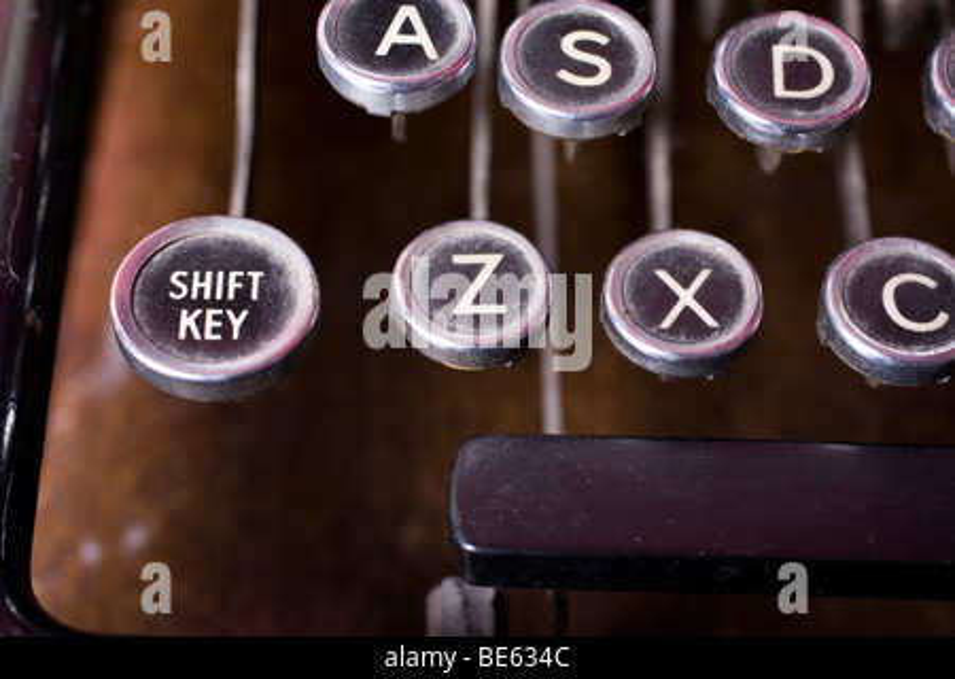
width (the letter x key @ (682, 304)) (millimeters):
14
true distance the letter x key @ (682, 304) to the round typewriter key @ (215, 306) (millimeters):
42
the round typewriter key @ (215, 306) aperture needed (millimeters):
18
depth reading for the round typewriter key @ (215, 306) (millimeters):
151
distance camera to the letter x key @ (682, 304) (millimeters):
155
